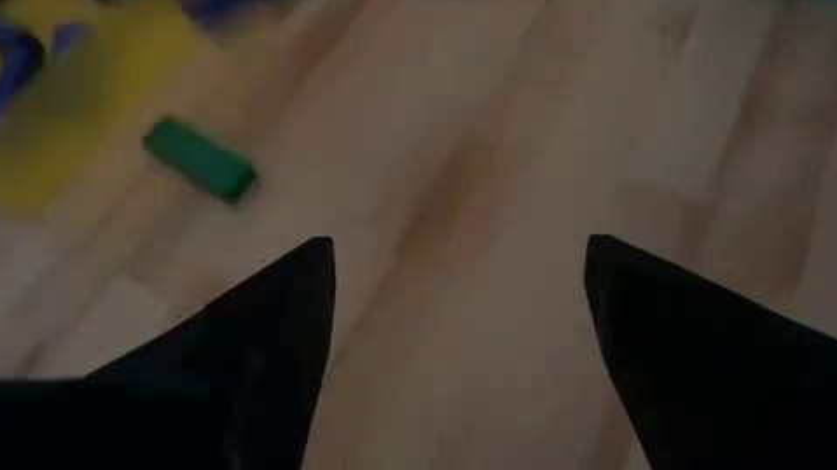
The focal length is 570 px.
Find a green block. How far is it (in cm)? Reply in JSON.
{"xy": [221, 173], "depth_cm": 33.6}
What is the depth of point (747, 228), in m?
0.303
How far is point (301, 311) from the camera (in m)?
0.083
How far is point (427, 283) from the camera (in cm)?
30.5
